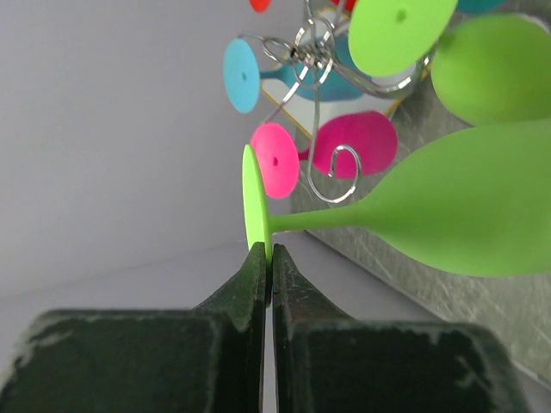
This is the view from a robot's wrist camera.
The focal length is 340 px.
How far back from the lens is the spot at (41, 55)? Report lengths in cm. 55.1 centimetres
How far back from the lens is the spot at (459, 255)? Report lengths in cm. 15.1 centimetres
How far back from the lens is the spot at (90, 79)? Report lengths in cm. 59.7 centimetres
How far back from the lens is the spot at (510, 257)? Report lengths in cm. 14.4 centimetres
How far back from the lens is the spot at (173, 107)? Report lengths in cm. 68.9 centimetres
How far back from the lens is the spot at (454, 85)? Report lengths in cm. 24.7 centimetres
